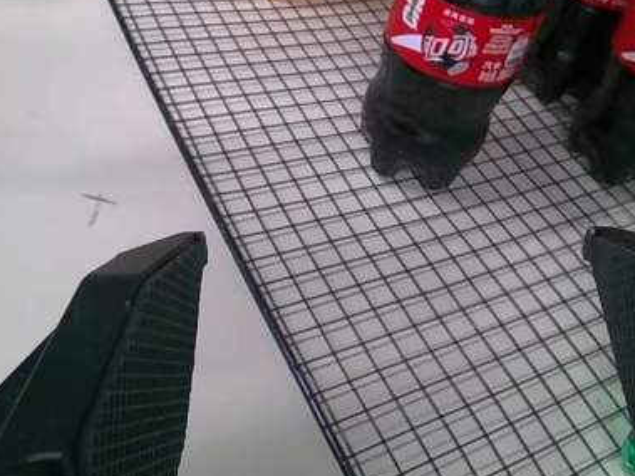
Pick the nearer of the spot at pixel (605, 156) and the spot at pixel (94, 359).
The spot at pixel (94, 359)
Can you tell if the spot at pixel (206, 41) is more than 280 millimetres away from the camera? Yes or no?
Yes
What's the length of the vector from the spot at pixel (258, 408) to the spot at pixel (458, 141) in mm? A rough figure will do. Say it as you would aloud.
One hundred fifty-three millimetres
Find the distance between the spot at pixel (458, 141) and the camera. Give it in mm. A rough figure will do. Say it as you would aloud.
Three hundred four millimetres
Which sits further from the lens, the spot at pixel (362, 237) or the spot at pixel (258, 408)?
The spot at pixel (362, 237)
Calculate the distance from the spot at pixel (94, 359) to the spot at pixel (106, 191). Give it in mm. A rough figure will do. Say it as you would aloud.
Two hundred twenty-four millimetres
